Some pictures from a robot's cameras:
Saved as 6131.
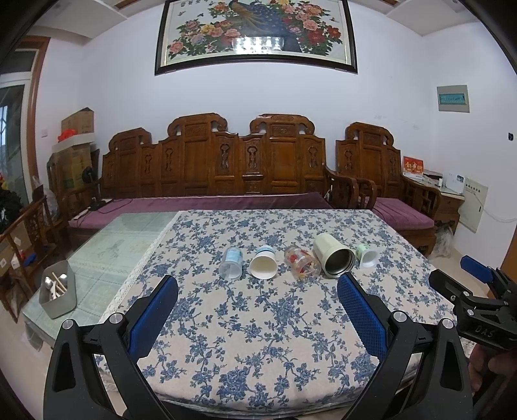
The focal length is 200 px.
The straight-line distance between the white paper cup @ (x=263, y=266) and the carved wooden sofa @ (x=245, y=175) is 115.2 cm.
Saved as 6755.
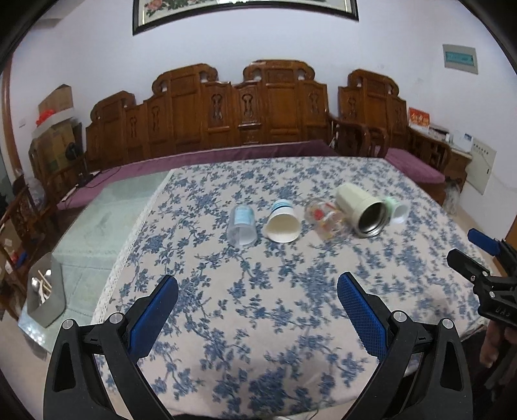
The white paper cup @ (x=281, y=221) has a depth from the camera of 38.9 cm.
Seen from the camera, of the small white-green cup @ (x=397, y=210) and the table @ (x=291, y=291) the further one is the small white-green cup.
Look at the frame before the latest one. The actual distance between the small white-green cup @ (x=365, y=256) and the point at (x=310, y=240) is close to 21.4 cm.
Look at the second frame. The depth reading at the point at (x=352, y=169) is 70.0 cm.
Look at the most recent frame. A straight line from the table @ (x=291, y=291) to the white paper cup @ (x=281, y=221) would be 13.7 cm long.
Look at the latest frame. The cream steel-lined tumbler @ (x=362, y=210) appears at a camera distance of 36.2 cm.
